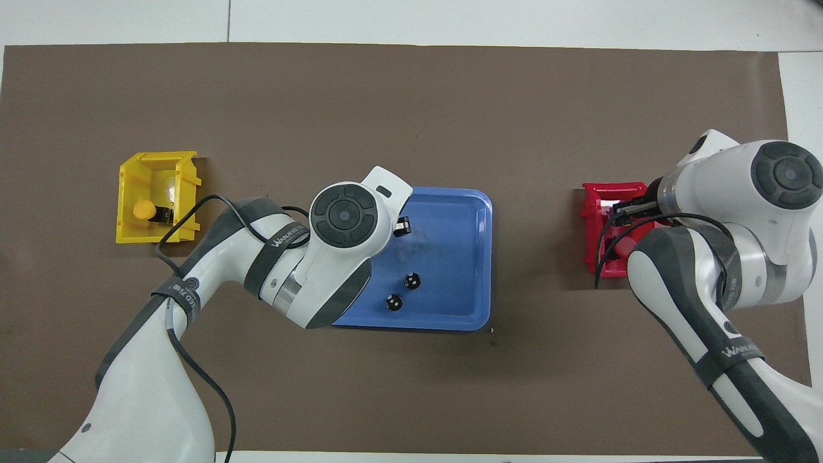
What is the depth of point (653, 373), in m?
0.821
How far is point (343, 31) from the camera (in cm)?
90.5
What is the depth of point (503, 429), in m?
0.815
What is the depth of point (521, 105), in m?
0.886
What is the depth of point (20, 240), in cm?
85.6
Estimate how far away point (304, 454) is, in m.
0.812
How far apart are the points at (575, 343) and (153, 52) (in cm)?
102.3
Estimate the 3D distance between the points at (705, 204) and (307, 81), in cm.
72.3
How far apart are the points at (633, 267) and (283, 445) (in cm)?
68.0
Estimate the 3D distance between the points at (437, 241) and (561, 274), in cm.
24.6
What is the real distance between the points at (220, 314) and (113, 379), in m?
0.487
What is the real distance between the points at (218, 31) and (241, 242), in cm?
64.0
